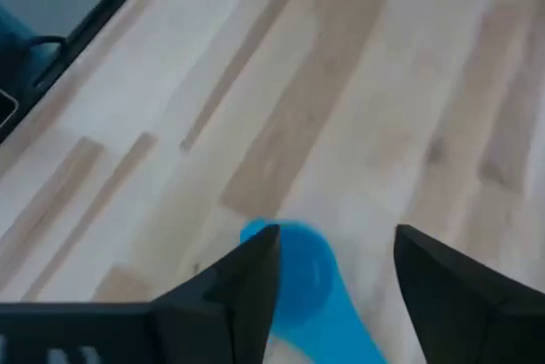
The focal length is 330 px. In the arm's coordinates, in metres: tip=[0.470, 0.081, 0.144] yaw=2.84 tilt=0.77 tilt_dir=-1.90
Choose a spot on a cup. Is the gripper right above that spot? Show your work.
Cup: at (300, 273)
Where the gripper would land: (320, 282)
Error right in the image ≈ -0.013 m
Error up in the image ≈ 0.005 m
Image right, in the arm's axes = (cos(yaw), sin(yaw)) = (cos(2.84), sin(2.84)) = (-0.955, 0.297)
Image up, in the arm's axes = (-sin(yaw), cos(yaw)) = (-0.297, -0.955)
Move = error right * image right + error up * image up = -0.013 * (-0.955, 0.297) + 0.005 * (-0.297, -0.955) = (0.011, -0.009) m
New position = tip + move = (0.470, 0.081) + (0.011, -0.009) = (0.481, 0.072) m
Length of the move = sqrt(0.011^2 + (-0.009)^2) = 0.014 m
Lined up (within 0.02 m)? 0.014 < 0.02, so yes
